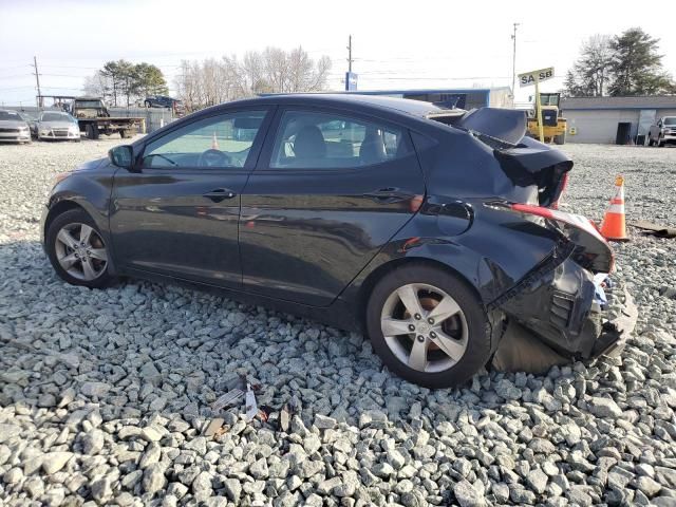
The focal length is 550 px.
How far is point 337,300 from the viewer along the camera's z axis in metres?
3.43

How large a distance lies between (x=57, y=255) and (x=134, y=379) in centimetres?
203

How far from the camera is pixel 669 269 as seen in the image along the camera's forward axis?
5.47m

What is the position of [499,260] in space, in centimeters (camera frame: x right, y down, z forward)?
(86, 4, 292)

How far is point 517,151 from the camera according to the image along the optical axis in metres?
3.22

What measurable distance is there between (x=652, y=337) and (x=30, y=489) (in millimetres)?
3785

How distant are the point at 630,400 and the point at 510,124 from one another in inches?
68.9

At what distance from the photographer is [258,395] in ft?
10.1

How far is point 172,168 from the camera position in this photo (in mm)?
4078

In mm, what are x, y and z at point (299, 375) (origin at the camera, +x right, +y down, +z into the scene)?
(-230, 727, 3277)

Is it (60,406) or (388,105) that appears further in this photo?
(388,105)

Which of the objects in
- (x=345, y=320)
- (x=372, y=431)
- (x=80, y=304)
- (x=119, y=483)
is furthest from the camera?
(x=80, y=304)

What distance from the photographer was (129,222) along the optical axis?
4.22m

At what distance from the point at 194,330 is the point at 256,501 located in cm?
180

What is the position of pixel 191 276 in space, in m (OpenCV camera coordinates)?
(-1.06, 0.17, 4.00)

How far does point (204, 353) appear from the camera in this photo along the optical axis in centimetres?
354

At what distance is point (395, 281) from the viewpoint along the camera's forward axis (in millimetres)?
3160

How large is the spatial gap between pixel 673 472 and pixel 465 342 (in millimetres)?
1102

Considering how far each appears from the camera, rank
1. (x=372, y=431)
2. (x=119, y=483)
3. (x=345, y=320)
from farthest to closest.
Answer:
(x=345, y=320) → (x=372, y=431) → (x=119, y=483)

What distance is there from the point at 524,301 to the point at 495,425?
26.2 inches

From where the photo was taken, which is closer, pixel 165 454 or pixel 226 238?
pixel 165 454

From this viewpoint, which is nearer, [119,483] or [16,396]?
[119,483]

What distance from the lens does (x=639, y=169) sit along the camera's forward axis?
53.7 feet
